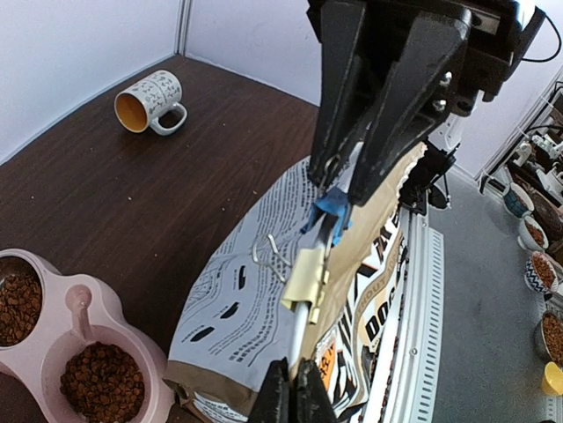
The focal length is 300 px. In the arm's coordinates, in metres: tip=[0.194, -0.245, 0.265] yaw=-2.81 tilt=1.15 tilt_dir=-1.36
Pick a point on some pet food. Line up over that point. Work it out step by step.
Pet food: pixel (102, 385)
Spot straight below the gripper: (234, 411)
Offset right in the image ~ -0.141 m
Offset up in the image ~ 0.000 m
Image right, in the arm's axes = (cos(yaw), sin(yaw)) = (cos(-2.81), sin(-2.81)) = (-0.946, -0.326)
Image up, in the arm's axes = (-sin(yaw), cos(yaw)) = (0.326, -0.946)
Move = offset right * image right + offset up * image up = -0.141 * (-0.946, -0.326) + 0.000 * (0.326, -0.946) = (0.133, 0.046) m
Target = tip + move = (0.194, -0.245) + (0.133, 0.046) = (0.327, -0.199) m
Distance to move = sqrt(0.133**2 + 0.046**2) = 0.141 m
Already lined up (within 0.02 m)? 0.141 >= 0.02, so no
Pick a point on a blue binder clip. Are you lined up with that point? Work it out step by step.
Blue binder clip: pixel (332, 203)
Spot straight below the gripper: (234, 411)
Offset right in the image ~ 0.009 m
Offset up in the image ~ 0.060 m
Image right, in the arm's axes = (cos(yaw), sin(yaw)) = (cos(-2.81), sin(-2.81)) = (-0.946, -0.326)
Image up, in the arm's axes = (-sin(yaw), cos(yaw)) = (0.326, -0.946)
Move = offset right * image right + offset up * image up = 0.009 * (-0.946, -0.326) + 0.060 * (0.326, -0.946) = (0.011, -0.060) m
Target = tip + move = (0.194, -0.245) + (0.011, -0.060) = (0.205, -0.305) m
Distance to move = sqrt(0.011**2 + (-0.060)**2) = 0.061 m
Lined up (within 0.02 m)? 0.061 >= 0.02, so no
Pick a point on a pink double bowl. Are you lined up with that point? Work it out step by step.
Pink double bowl: pixel (81, 315)
Spot straight below the gripper: (234, 411)
Offset right in the image ~ -0.181 m
Offset up in the image ~ 0.067 m
Image right, in the arm's axes = (cos(yaw), sin(yaw)) = (cos(-2.81), sin(-2.81)) = (-0.946, -0.326)
Image up, in the arm's axes = (-sin(yaw), cos(yaw)) = (0.326, -0.946)
Move = offset right * image right + offset up * image up = -0.181 * (-0.946, -0.326) + 0.067 * (0.326, -0.946) = (0.193, -0.004) m
Target = tip + move = (0.194, -0.245) + (0.193, -0.004) = (0.387, -0.249) m
Distance to move = sqrt(0.193**2 + (-0.004)**2) = 0.193 m
Lined up (within 0.02 m)? 0.193 >= 0.02, so no
